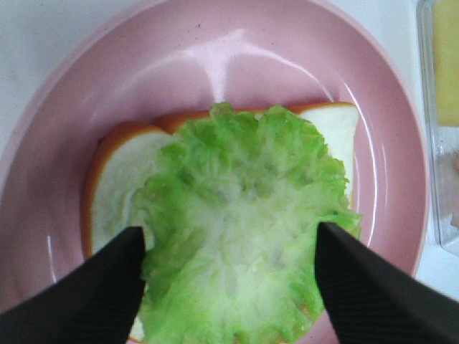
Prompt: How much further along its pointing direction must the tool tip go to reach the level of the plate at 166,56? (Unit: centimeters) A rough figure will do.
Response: about 5 centimeters

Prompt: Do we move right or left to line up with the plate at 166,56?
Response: left

